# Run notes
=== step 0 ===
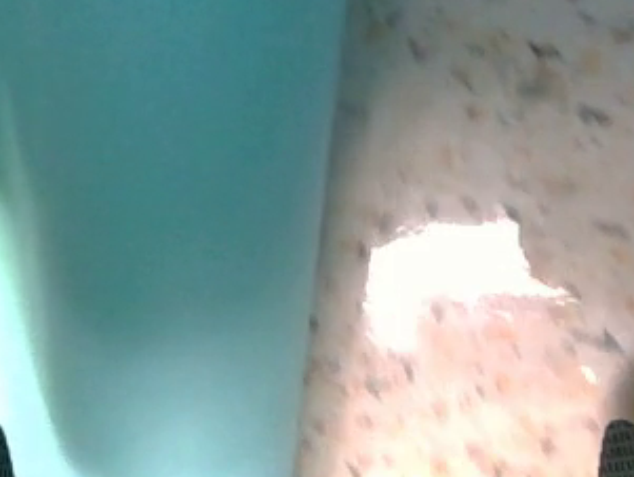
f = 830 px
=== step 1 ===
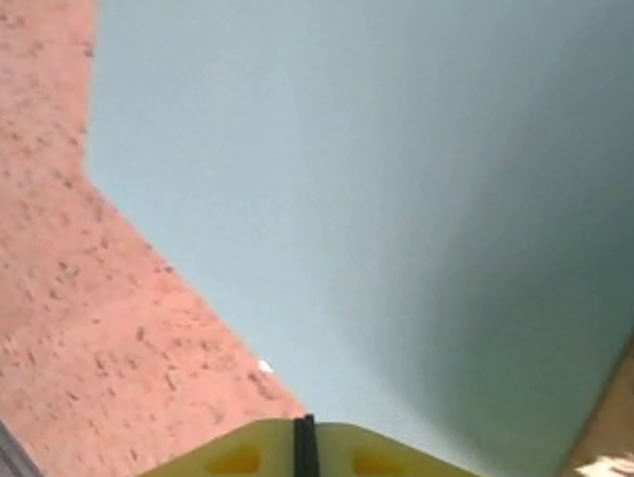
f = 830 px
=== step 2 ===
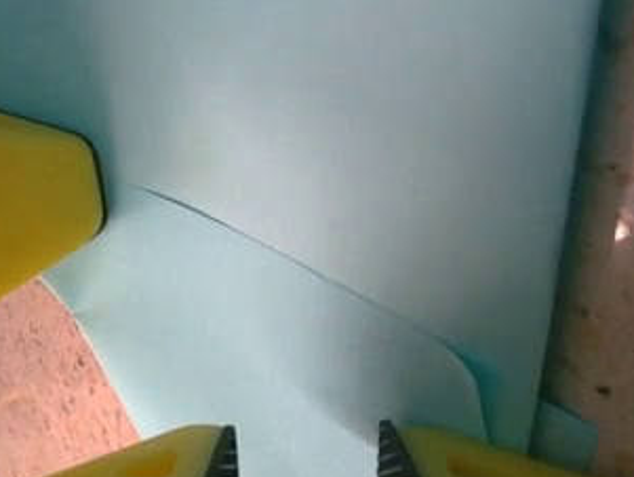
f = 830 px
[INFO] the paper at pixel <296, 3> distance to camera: 0.090 metres
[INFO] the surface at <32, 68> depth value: 0.120 metres
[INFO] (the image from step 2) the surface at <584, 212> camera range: 0.075 metres
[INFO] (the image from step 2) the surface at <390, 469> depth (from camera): 0.089 metres
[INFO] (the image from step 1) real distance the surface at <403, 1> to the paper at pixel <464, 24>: 0.008 metres
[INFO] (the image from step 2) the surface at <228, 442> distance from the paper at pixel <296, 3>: 0.048 metres
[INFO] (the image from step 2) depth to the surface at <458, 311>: 0.088 metres
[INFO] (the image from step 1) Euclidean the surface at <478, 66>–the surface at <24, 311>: 0.194 metres
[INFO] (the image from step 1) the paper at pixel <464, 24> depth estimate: 0.079 metres
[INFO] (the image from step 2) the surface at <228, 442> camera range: 0.090 metres
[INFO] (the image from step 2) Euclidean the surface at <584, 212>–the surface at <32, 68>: 0.083 metres
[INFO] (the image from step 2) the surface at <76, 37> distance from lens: 0.116 metres
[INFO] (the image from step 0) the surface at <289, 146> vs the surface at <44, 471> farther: the surface at <44, 471>
